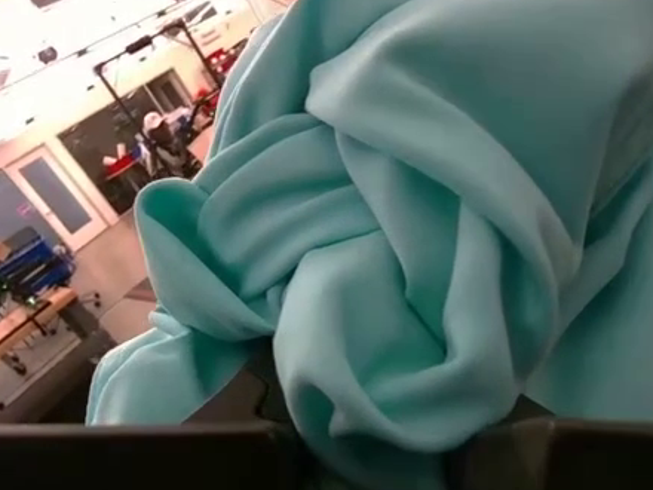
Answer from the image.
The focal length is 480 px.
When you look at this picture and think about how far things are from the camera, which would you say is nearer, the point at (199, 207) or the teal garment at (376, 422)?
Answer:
the teal garment at (376, 422)
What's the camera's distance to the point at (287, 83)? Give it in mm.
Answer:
96 millimetres
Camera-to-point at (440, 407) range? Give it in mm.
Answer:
66 millimetres
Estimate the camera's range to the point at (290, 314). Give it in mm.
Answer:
78 millimetres
